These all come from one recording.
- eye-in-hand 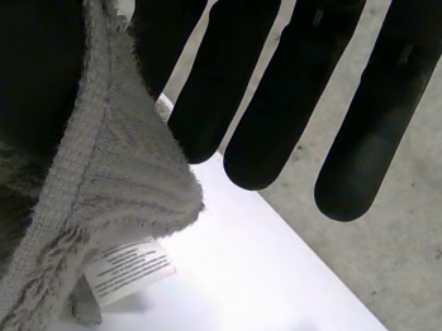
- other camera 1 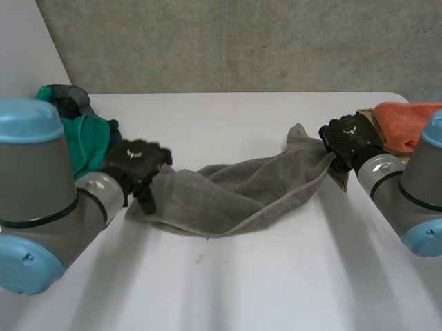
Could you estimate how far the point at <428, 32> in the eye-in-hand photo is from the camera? roughly 11.9 centimetres
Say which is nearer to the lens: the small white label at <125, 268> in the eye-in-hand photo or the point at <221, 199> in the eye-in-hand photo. the small white label at <125, 268> in the eye-in-hand photo
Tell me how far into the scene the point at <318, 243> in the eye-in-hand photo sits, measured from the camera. roughly 61.4 centimetres
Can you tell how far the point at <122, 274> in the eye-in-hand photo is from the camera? roughly 28.3 centimetres
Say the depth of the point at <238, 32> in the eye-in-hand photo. roughly 13.6 centimetres
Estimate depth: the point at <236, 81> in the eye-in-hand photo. roughly 13.9 centimetres
